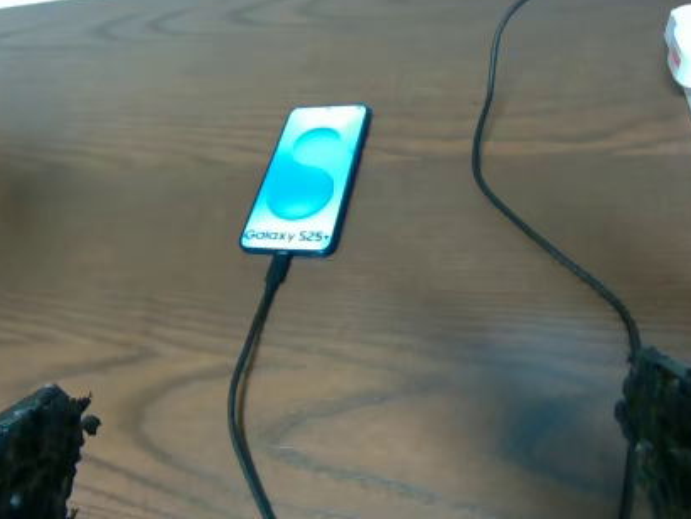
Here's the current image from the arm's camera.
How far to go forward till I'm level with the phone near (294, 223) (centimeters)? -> The phone near (294, 223): 30.1 centimeters.
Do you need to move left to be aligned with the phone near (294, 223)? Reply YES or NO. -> YES.
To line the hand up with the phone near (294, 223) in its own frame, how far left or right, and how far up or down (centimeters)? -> Shift 2.8 centimeters to the left and 10.8 centimeters down.
